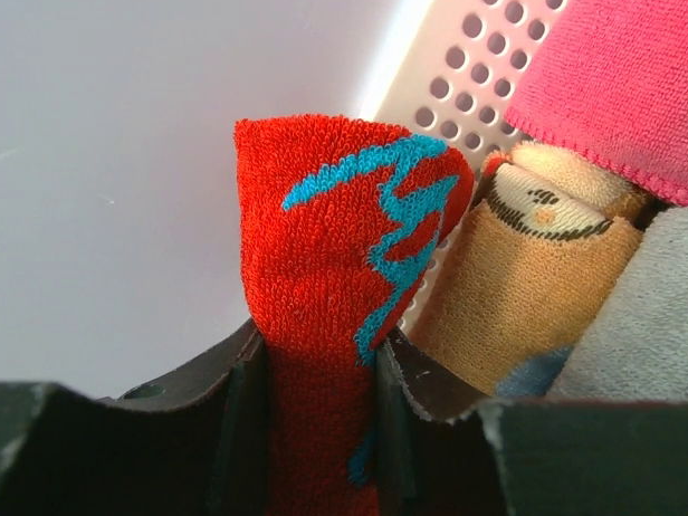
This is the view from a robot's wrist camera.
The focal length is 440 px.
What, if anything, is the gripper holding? It is holding a red terry cloth with a blue zigzag pattern.
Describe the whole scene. A dark gripper is in the foreground with a red and blue cloth between its fingers. To the right is a light-coloured container with round holes, holding pink, tan and grey cloths. The rest of the background is a plain, pale grey surface.
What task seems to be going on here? The gripper seems to be putting a folded or rolled cloth into a container of cloths, or taking it out.
Estimate the camera's range to the orange-tan roll at x=525, y=274. [cm] 13.4 centimetres
Tell me the distance from the viewpoint to the pink towel at x=626, y=83. [cm] 11.9 centimetres
